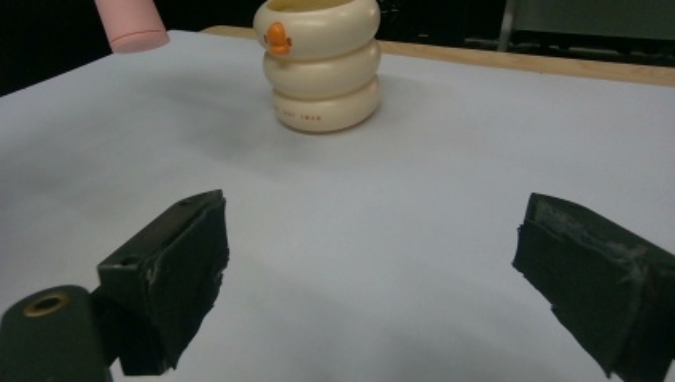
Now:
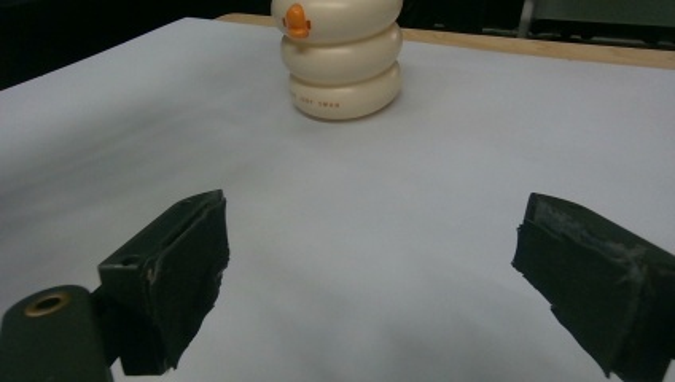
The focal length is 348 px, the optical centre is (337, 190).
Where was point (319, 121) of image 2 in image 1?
[301, 133]
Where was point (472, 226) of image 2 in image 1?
[446, 234]
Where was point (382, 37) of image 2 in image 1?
[361, 53]
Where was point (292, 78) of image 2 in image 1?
[274, 92]
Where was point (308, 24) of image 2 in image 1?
[288, 41]
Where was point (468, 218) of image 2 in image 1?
[443, 226]
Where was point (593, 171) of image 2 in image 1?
[559, 179]
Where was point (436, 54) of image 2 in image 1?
[416, 67]
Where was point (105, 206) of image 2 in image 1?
[90, 219]
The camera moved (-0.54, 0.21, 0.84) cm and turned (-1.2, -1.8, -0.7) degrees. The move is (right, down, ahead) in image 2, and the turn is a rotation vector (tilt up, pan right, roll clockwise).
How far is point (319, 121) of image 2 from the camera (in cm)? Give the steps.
Same point in image 1: (301, 133)
Lens distortion: small
Without the rotation = (301, 133) rotated by (1.2, 1.8, 0.7) degrees = (313, 125)
Parallax in x = 313 - 319 = -6 px, too small to triangulate
Depth ≈ 30.1 cm
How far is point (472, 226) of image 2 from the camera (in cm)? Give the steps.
Same point in image 1: (446, 234)
Lens distortion: small
Without the rotation = (446, 234) rotated by (1.2, 1.8, 0.7) degrees = (457, 228)
Parallax in x = 457 - 472 = -15 px
Pixels from centre = 457 - 337 = 120 px
Depth = (focal length × move right - pixels from centre × move ahead) / parallax = (348 × (-0.54) - 120 × 0.84) / (-15) = (-187.92 - 100.8) / (-15) = -288.72 / (-15) = 19.2 cm
